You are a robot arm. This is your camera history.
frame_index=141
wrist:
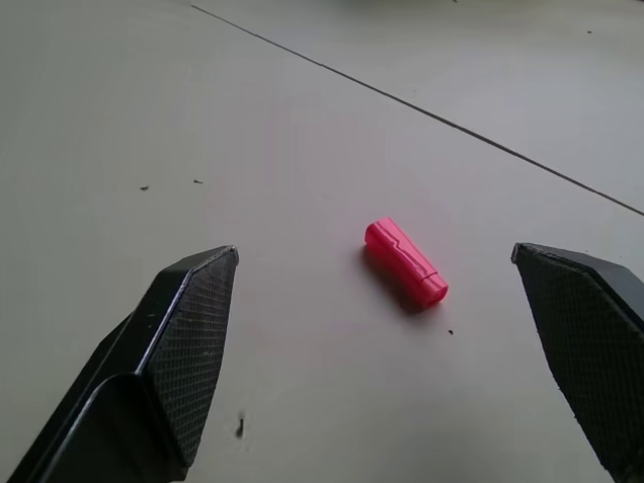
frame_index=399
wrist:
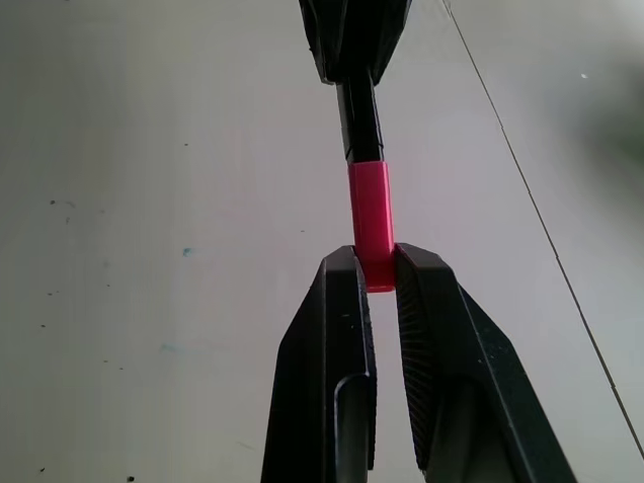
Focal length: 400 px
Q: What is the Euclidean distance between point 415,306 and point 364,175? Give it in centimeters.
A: 4.0 centimeters.
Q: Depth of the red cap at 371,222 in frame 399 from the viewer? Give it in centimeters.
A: 9.9 centimeters.
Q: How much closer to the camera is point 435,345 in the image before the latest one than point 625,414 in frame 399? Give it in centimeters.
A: 8.5 centimeters.
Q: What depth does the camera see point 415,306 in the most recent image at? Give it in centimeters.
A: 7.3 centimeters.
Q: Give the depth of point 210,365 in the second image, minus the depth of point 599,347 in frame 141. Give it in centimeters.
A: 10.5 centimeters.
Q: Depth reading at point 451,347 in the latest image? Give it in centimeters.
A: 6.3 centimeters.
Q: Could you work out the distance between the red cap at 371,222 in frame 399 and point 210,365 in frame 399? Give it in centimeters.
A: 11.3 centimeters.
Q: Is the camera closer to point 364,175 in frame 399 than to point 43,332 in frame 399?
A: Yes.
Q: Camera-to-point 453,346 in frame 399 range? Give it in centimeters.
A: 6.3 centimeters.
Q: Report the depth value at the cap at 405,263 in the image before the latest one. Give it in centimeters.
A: 13.2 centimeters.
